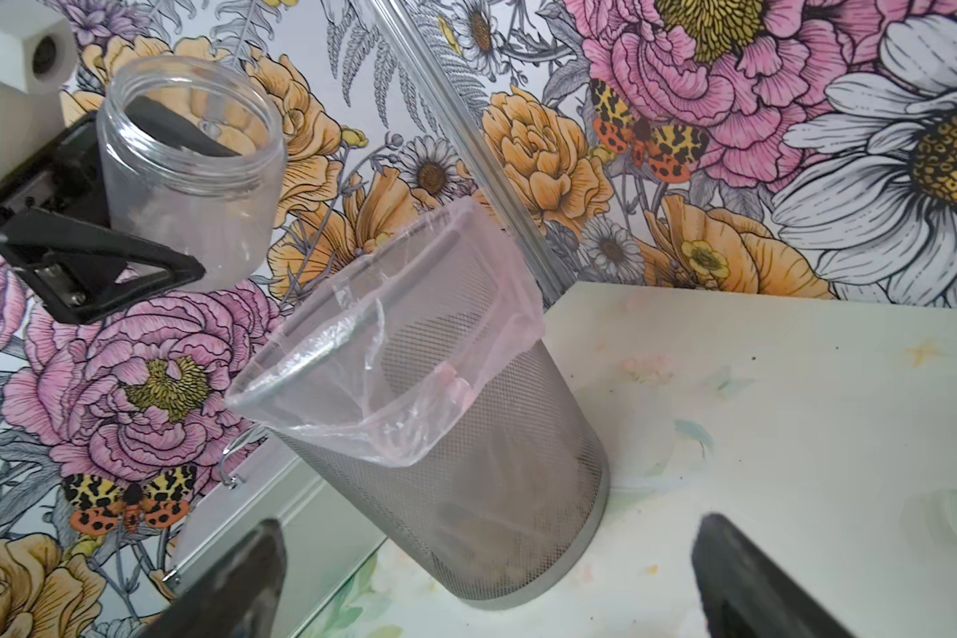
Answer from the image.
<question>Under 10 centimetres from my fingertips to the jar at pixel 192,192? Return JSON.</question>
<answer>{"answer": false}</answer>
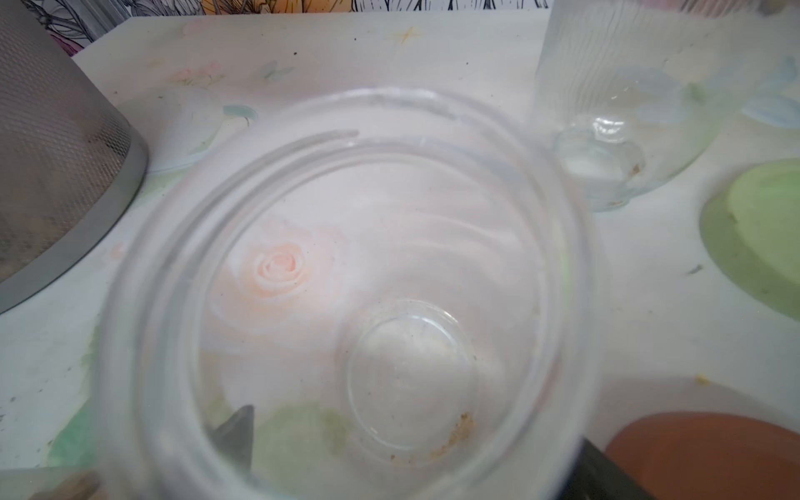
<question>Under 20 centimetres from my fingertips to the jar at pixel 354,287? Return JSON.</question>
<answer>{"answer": true}</answer>
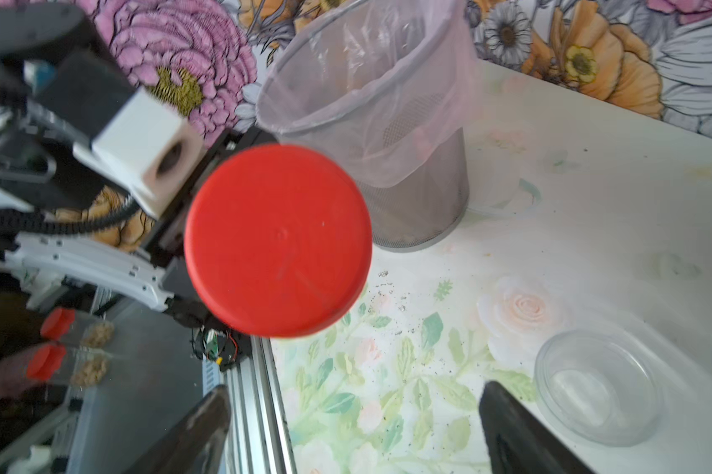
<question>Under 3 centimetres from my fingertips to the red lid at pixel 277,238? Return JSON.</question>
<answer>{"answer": false}</answer>
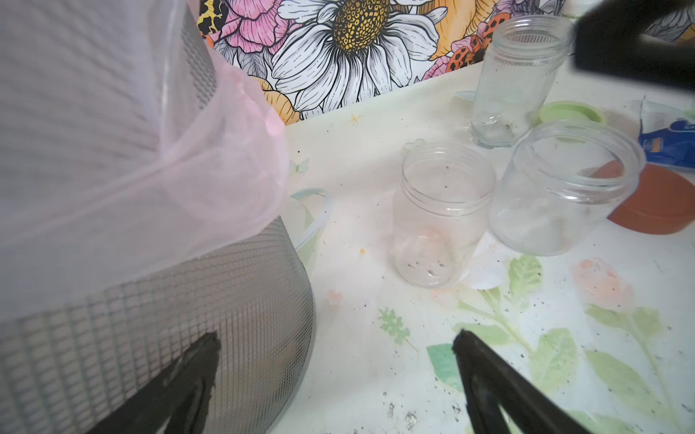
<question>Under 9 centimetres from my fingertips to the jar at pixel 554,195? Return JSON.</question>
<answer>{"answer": false}</answer>
